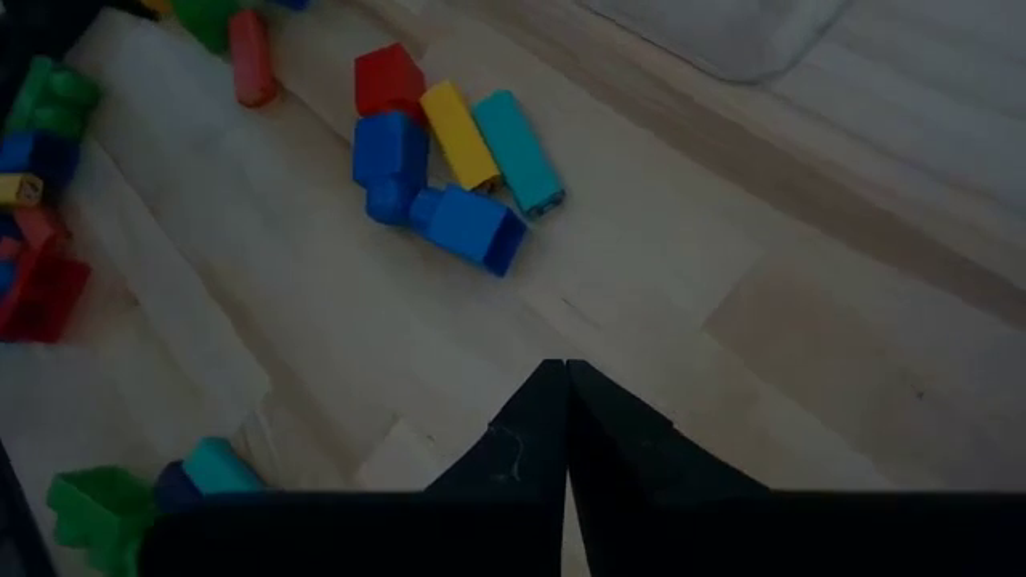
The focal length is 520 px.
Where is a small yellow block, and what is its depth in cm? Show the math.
Location: (454, 127)
Edge pixels: (442, 146), (477, 129)
Span in pixels = √((477 − 442)² + (146 − 129)²) = 39 px
True span ≈ 2.2 cm
Depth = focal length × true span ÷ span in pixels = 520 × 2.2 ÷ 39 = 29.3 cm
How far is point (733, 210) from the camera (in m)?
0.252
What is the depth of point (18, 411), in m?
0.383
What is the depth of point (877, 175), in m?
0.236
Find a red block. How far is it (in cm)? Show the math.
Location: (390, 77)
Edge pixels: (356, 84), (425, 84)
Span in pixels = 425 − 356 = 69 px
True span ≈ 4.0 cm
Depth = focal length × true span ÷ span in pixels = 520 × 4.0 ÷ 69 = 30.1 cm
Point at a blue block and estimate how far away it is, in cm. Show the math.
Location: (468, 223)
Edge pixels: (416, 197), (516, 248)
Span in pixels = √((516 − 416)² + (248 − 197)²) = 112 px
True span ≈ 6.0 cm
Depth = focal length × true span ÷ span in pixels = 520 × 6.0 ÷ 112 = 27.9 cm
